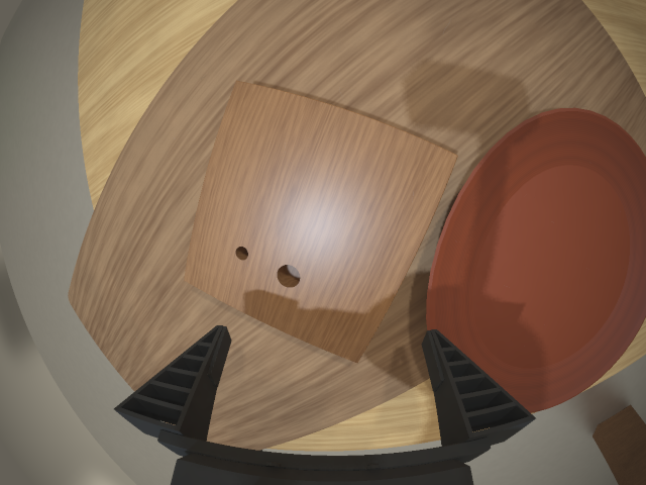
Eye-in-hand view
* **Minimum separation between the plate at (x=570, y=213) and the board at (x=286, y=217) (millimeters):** 7mm
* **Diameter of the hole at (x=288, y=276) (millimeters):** 14mm
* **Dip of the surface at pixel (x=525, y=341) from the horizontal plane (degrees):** 0°
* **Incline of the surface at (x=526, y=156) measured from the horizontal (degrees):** 28°
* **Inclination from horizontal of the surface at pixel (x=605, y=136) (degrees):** 31°
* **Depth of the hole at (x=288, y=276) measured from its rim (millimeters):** 13mm
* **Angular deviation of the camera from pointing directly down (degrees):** 18°
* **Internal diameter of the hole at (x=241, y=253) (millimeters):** 9mm
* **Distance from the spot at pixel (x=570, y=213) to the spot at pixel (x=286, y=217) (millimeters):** 185mm
